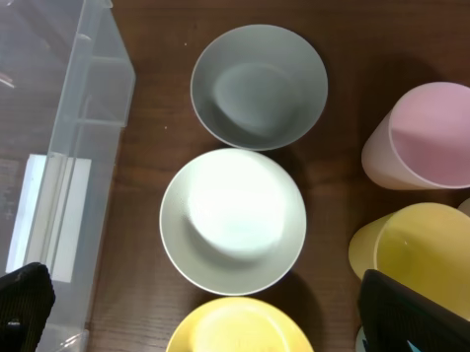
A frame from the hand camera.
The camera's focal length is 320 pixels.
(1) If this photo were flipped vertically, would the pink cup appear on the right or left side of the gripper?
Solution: Right
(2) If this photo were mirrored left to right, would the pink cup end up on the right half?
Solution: No
